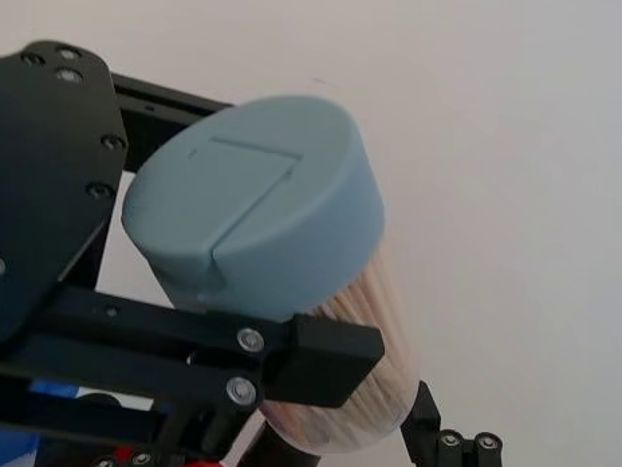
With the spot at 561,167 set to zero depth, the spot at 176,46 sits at 0.133 m.
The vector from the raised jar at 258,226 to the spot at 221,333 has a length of 0.018 m.
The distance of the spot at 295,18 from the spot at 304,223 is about 0.413 m.
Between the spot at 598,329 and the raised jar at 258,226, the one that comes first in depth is the raised jar at 258,226.
